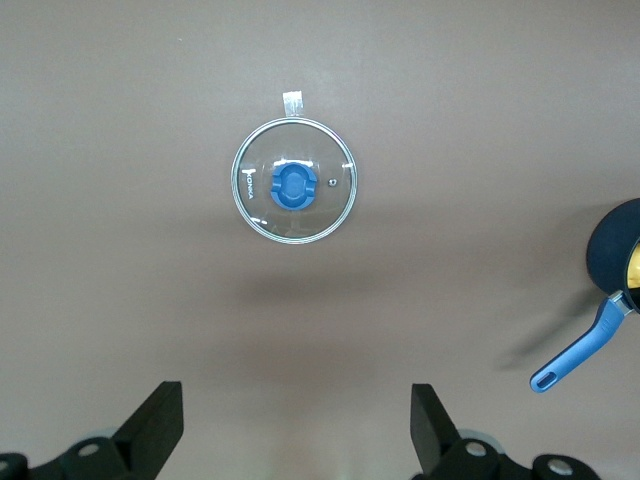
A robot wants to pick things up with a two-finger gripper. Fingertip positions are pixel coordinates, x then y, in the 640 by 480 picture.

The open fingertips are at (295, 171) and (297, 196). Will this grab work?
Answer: No

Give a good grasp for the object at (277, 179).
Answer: [[266, 173], [322, 194]]

